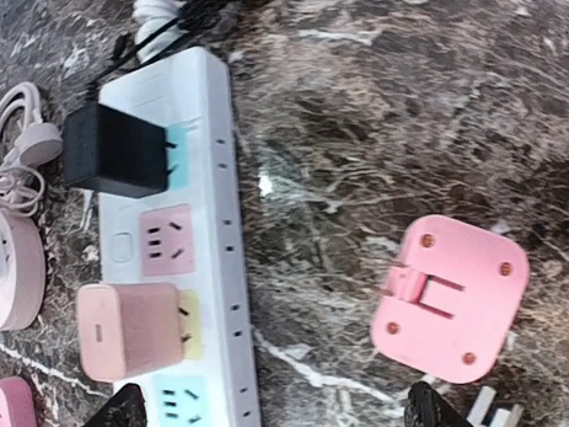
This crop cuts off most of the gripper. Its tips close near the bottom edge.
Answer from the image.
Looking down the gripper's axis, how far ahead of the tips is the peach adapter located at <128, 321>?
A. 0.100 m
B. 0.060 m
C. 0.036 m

B

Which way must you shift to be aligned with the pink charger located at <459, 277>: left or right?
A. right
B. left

A

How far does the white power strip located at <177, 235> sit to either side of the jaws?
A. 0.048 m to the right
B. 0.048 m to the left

B

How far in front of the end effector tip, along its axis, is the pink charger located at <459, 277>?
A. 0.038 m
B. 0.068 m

B

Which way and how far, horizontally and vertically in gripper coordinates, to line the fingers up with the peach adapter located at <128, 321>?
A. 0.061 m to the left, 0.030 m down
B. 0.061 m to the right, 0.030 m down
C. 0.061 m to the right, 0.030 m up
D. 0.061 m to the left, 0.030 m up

A

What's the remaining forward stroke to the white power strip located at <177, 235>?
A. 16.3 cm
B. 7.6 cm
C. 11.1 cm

C

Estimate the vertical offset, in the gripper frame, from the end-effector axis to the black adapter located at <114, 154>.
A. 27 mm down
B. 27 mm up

B

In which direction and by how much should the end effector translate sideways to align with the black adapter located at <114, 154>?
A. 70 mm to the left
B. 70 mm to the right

A

